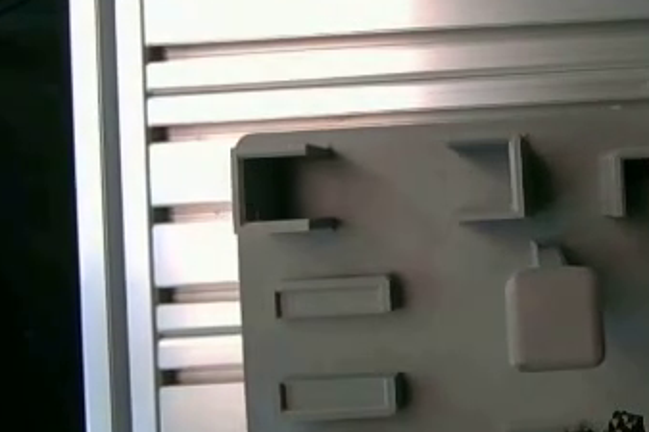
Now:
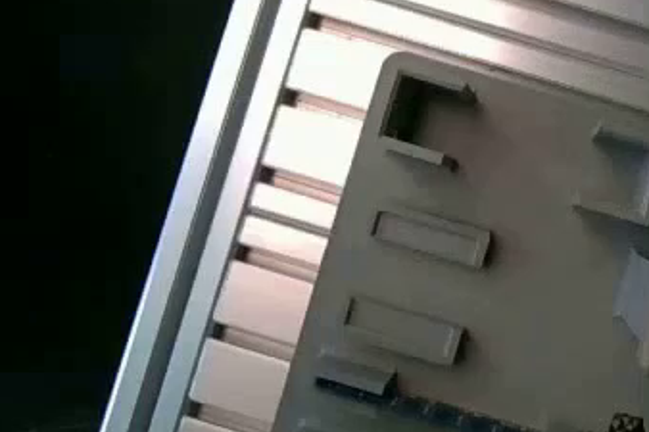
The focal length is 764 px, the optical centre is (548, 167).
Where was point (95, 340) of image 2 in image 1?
out of view
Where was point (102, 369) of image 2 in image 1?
out of view
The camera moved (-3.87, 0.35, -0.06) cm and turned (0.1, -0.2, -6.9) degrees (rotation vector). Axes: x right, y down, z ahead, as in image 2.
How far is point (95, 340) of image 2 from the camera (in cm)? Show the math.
Match in image 1: out of view, so can't triangulate
Depth by eye ≈ 119.0 cm
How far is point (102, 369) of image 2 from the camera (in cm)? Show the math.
Match in image 1: out of view, so can't triangulate
Depth by eye ≈ 118.9 cm
